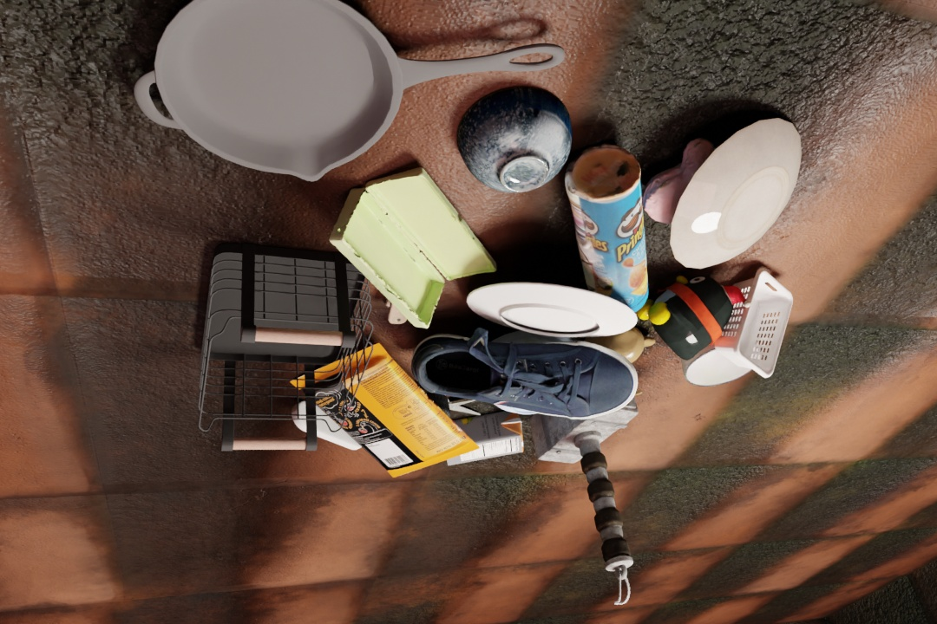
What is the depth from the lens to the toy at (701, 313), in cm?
104.1
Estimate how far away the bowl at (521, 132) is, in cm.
77.0
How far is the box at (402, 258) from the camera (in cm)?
86.1
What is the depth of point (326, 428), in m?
1.13
